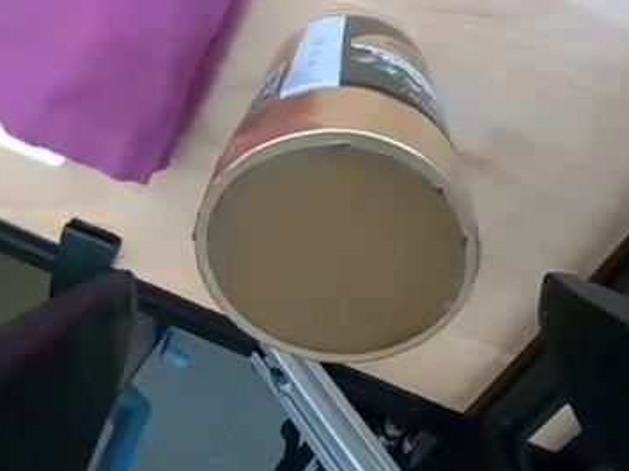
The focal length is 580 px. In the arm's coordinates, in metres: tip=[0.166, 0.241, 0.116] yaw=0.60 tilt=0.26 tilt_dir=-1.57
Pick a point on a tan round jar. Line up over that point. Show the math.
Tan round jar: pixel (337, 234)
Going straight down, the gripper lands at: (341, 257)
Offset right in the image ≈ -0.001 m
Offset up in the image ≈ 0.006 m
Image right, in the arm's axes = (cos(yaw), sin(yaw)) = (cos(0.60), sin(0.60)) = (0.825, 0.565)
Image up, in the arm's axes = (-sin(yaw), cos(yaw)) = (-0.565, 0.825)
Move = offset right × image right + offset up × image up = -0.001 × (0.825, 0.565) + 0.006 × (-0.565, 0.825) = (-0.004, 0.004) m
Target = tip + move = (0.166, 0.241) + (-0.004, 0.004) = (0.162, 0.245) m
Length of the move = √((-0.004)² + 0.004²) = 0.006 m
Already lined up (within 0.02 m)? 0.006 < 0.02, so yes
